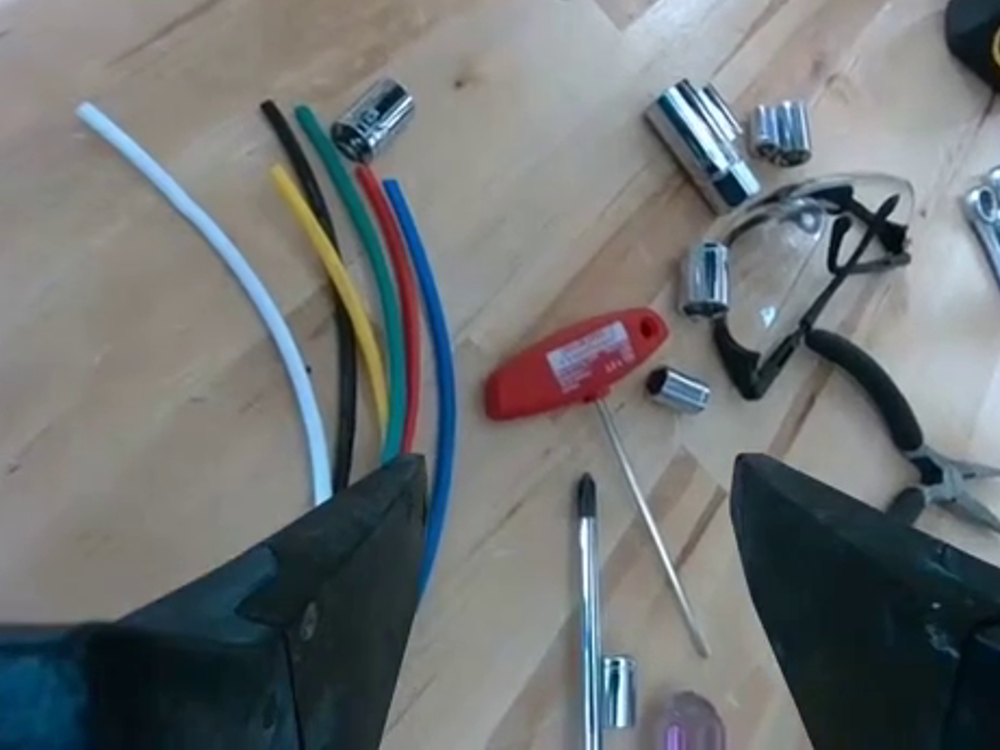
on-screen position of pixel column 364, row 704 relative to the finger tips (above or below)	below
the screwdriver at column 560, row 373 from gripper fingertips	12 centimeters
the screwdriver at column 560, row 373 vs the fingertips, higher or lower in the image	higher
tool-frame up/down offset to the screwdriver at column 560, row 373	3 centimeters down
